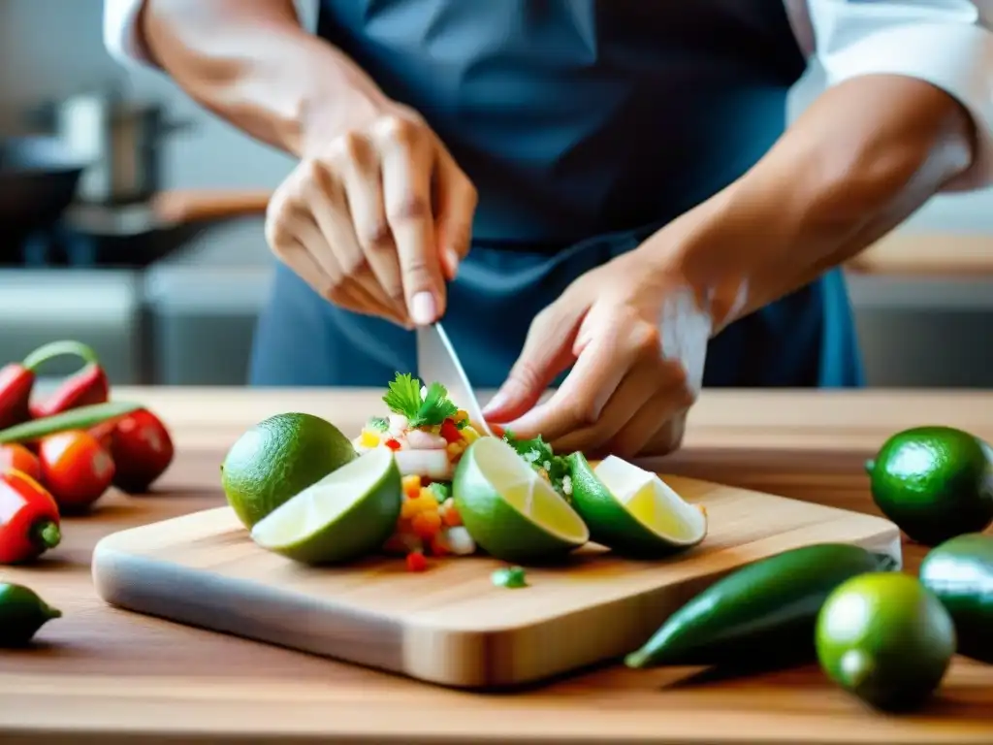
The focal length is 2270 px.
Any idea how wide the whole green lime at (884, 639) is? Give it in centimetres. Probably around 5.0 centimetres.
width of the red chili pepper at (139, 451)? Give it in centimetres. Roughly 4.2 centimetres.
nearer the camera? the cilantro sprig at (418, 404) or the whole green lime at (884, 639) The nearer one is the whole green lime.
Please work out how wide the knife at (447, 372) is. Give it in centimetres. About 2.1 centimetres.
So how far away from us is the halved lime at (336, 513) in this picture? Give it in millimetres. It's 918 millimetres away.
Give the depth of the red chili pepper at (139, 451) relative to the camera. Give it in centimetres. 113.3 centimetres or so.
